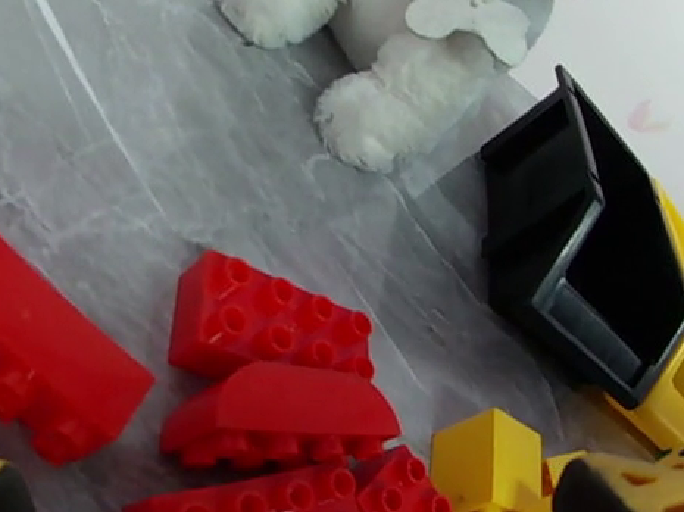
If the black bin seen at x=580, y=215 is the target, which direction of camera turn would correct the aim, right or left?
Right

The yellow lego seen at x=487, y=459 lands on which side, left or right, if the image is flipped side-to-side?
Left

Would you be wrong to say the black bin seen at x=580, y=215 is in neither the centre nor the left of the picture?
No

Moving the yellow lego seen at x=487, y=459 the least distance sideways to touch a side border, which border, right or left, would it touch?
Right

